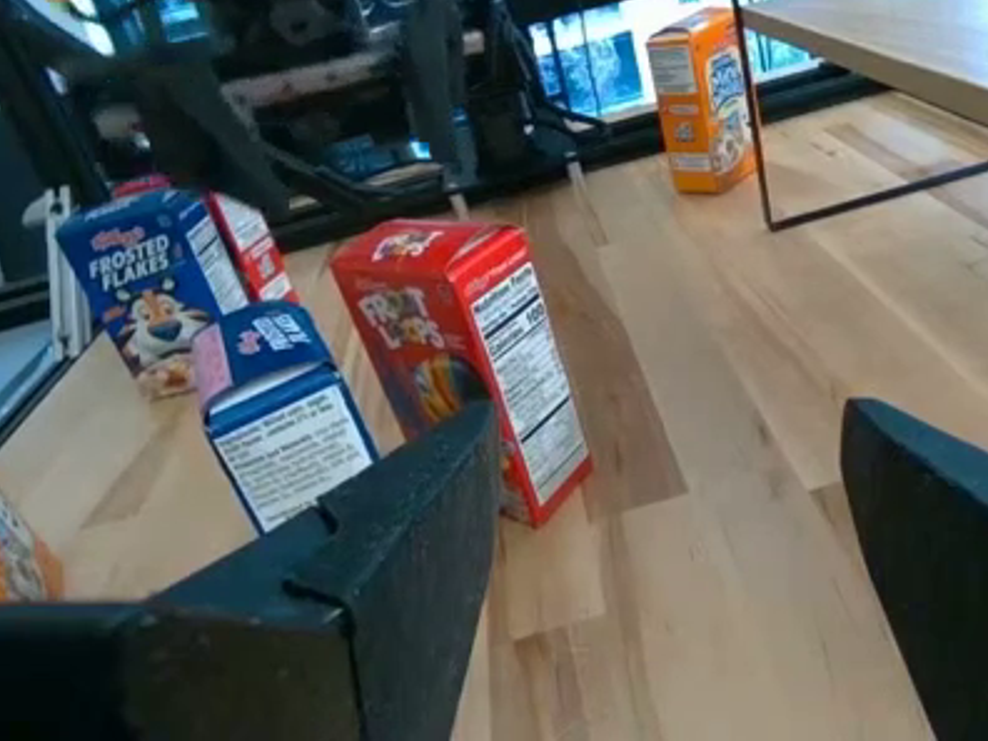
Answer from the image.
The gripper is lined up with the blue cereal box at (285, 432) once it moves 10.4 centimetres to the left and 6.5 centimetres down.
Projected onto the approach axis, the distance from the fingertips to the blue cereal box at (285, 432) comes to 11.0 centimetres.
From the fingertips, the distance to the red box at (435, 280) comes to 19.5 centimetres.
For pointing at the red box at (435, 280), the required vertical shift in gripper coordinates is down.
